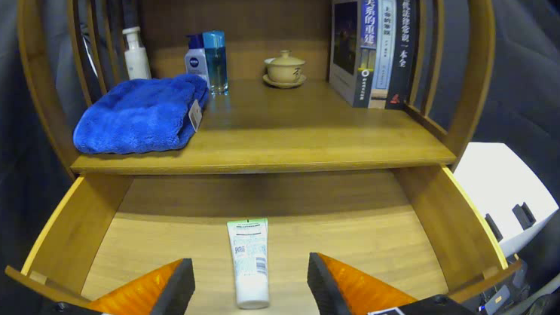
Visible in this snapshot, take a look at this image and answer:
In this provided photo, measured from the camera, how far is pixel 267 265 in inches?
11.59

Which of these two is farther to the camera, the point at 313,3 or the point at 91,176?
the point at 313,3

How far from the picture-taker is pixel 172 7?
42.5 cm

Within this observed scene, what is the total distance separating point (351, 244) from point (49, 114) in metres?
0.464

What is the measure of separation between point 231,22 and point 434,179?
534 millimetres

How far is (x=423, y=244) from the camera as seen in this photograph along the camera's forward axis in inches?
12.48

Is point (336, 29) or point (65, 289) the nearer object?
point (65, 289)

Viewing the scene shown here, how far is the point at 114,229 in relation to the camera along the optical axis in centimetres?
31.6

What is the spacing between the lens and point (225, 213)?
0.365 m

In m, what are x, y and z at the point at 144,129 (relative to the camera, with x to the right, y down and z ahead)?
(-0.158, -0.039, 0.258)

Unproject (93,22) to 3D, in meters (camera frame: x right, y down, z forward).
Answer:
(-0.295, -0.266, 0.256)

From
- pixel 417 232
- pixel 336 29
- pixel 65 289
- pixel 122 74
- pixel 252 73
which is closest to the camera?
pixel 65 289

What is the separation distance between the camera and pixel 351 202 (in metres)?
0.391

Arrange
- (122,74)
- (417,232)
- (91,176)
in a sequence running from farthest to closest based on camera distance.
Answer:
1. (122,74)
2. (417,232)
3. (91,176)

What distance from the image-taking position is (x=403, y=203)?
38.9cm

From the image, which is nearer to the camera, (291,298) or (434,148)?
(291,298)

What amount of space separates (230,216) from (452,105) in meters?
0.422

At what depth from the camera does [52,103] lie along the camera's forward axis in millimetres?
209

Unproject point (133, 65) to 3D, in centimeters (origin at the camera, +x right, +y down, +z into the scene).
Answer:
(-28.1, -21.5, 39.3)

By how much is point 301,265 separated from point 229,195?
0.580 ft

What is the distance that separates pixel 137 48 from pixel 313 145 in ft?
1.310

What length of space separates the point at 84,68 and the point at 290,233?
433 mm

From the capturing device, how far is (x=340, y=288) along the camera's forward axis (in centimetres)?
10.0
